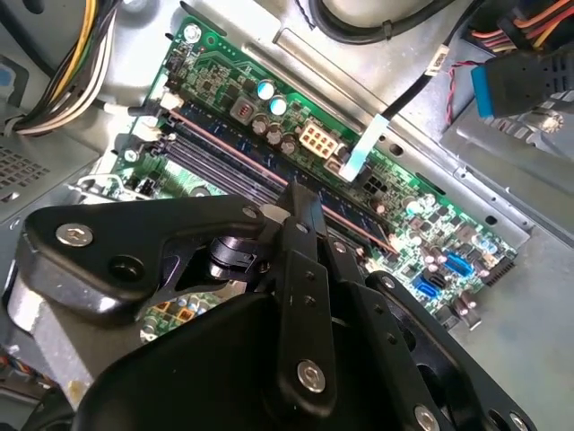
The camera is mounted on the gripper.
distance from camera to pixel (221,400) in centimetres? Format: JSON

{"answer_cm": 5.9}

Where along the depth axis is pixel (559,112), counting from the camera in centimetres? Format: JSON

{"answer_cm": 13.2}

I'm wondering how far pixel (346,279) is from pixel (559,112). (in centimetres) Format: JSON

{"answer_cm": 10.6}

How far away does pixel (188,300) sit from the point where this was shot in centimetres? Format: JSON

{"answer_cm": 24.0}

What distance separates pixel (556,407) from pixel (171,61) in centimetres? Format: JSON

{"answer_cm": 25.8}

